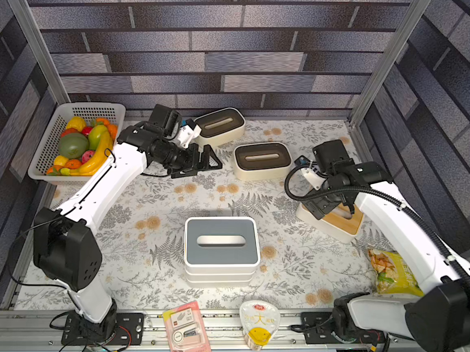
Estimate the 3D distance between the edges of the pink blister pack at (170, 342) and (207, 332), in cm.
9.7
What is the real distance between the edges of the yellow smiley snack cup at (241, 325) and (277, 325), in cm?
8.3
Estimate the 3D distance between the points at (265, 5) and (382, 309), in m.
0.84
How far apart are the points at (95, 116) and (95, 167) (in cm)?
27.4
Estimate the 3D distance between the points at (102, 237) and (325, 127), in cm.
94.5
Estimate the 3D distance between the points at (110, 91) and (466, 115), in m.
1.12
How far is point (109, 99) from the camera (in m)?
1.20
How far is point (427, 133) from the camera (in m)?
0.88
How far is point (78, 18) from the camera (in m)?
0.94
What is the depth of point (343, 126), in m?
1.22
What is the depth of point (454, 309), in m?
0.39
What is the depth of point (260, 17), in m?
0.95
